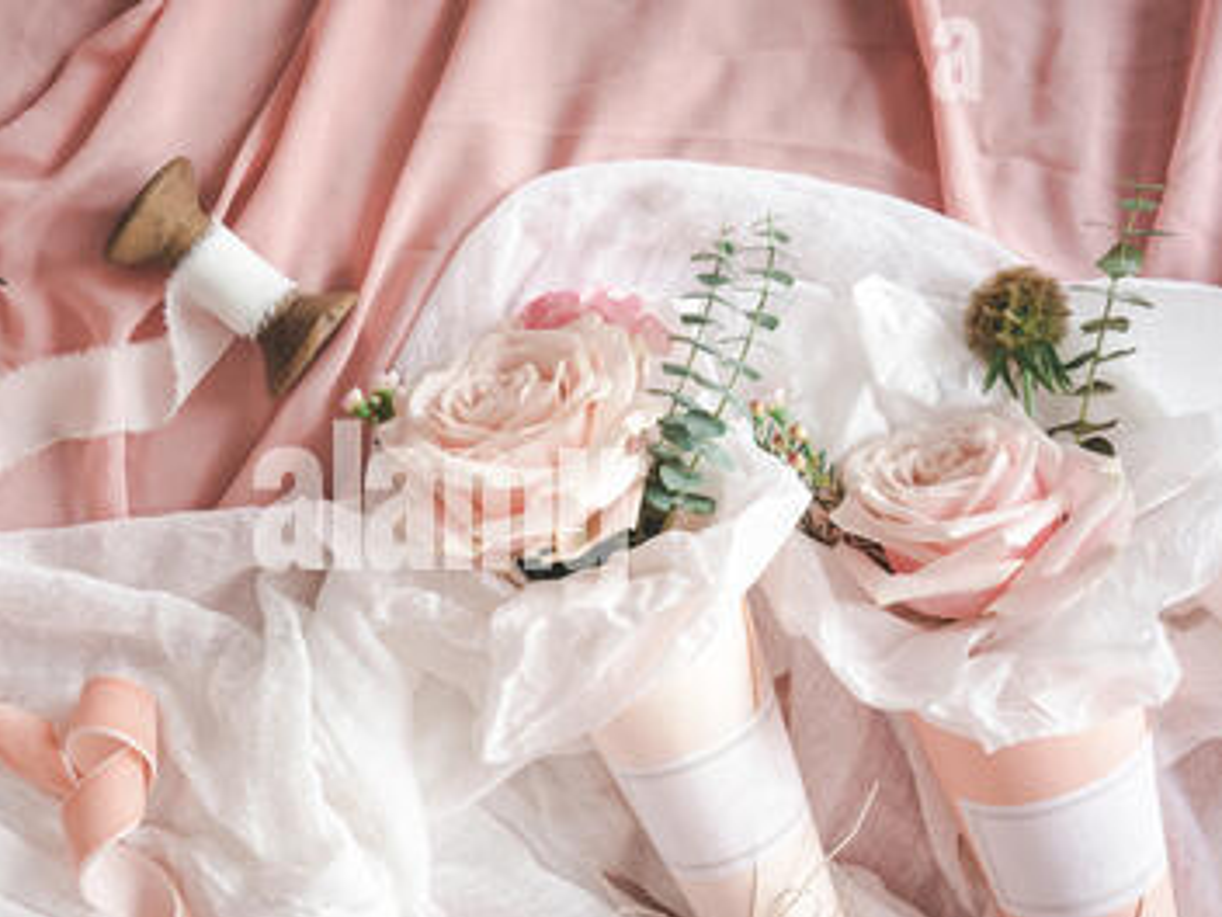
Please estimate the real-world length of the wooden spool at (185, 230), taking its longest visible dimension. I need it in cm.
8.7 cm

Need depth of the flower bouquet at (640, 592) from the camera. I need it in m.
0.649 m

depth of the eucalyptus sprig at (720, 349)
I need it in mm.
718 mm

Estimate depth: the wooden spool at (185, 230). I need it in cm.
73.2 cm

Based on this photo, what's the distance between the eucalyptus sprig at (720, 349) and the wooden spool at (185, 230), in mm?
198 mm

